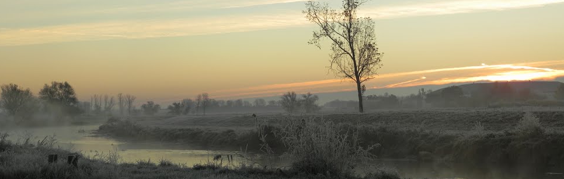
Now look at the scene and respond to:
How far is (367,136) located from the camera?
30306mm

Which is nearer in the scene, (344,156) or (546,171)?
(344,156)

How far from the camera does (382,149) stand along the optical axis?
29094 millimetres

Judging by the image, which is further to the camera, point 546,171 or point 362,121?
point 362,121

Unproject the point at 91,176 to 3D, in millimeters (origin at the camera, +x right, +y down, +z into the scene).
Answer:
(-4207, 1932, 11019)

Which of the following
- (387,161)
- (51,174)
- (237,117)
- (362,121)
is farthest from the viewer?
(237,117)

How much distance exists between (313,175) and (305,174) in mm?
269

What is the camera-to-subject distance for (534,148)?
22.8 m

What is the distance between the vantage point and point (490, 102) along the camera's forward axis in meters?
73.3

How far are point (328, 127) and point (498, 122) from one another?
20774mm

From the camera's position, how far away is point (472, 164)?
23.4 m

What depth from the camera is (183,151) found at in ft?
108

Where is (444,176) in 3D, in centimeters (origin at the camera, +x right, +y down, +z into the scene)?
(634, 338, 1957)

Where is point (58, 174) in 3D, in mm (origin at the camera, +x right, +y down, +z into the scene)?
(-4953, 1879, 11003)

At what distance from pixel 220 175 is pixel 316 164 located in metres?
2.46

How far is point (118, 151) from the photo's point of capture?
109 ft

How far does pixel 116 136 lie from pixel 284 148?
3077cm

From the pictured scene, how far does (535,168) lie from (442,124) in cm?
1149

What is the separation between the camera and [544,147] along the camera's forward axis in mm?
22641

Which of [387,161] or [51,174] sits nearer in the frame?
[51,174]

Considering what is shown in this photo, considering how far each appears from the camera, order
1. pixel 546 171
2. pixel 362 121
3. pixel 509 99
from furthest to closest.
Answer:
pixel 509 99, pixel 362 121, pixel 546 171

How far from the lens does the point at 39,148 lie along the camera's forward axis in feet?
57.0

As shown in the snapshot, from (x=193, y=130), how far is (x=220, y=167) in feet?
107
